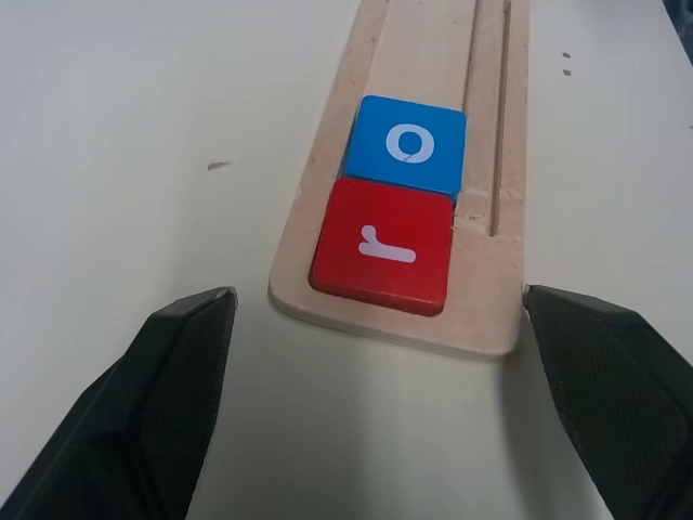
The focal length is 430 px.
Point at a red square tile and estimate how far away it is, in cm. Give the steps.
Position in the image: (386, 238)
Edge pixels: (321, 232), (449, 258)
Span in the image = √((449 - 321)² + (258 - 232)²) = 131 px
Real span ≈ 3.2 cm
Distance = focal length · real span / span in the image = 430 · 3.2 / 131 = 10.5 cm
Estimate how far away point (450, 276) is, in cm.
11.1
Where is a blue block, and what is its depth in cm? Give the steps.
Position in the image: (407, 143)
Edge pixels: (353, 132), (463, 157)
Span in the image = √((463 - 353)² + (157 - 132)²) = 113 px
Real span ≈ 3.2 cm
Distance = focal length · real span / span in the image = 430 · 3.2 / 113 = 12.2 cm
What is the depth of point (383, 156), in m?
0.12
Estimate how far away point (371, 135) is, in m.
0.12
